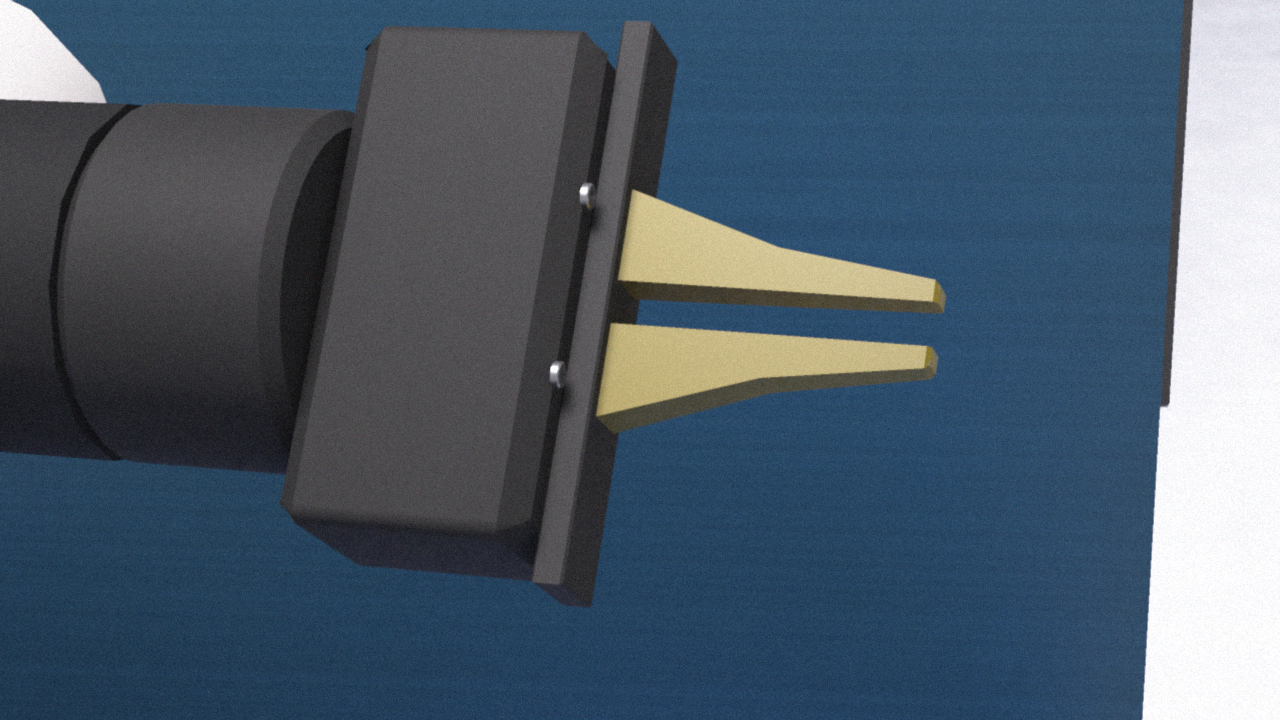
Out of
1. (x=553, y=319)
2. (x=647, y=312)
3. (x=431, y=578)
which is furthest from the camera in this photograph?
(x=431, y=578)

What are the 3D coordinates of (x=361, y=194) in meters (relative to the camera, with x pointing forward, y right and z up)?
(0.530, -0.051, 0.030)

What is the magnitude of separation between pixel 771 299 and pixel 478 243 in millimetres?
54

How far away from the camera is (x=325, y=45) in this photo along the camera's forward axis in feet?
2.670

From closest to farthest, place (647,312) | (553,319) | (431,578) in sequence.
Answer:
(553,319), (647,312), (431,578)

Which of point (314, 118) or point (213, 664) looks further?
point (213, 664)

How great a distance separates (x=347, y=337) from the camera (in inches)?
20.55

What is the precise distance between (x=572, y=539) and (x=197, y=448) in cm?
7.7

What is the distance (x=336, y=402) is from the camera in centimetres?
51.8

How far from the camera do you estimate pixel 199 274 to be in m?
0.517

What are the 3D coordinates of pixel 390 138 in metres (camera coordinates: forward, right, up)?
(0.532, -0.046, 0.041)

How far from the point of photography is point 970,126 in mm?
803

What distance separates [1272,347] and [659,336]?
1.993 metres

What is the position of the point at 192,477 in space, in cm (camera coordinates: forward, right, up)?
(89.3, -13.9, -3.6)

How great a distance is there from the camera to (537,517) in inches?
20.04

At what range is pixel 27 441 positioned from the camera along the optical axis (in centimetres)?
55.2

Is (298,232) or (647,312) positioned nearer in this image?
(298,232)

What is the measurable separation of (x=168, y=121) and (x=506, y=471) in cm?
9.7

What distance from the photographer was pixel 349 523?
51.2cm

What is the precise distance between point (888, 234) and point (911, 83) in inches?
1.88

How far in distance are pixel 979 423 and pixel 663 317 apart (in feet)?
0.323

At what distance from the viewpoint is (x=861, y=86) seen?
80.1cm
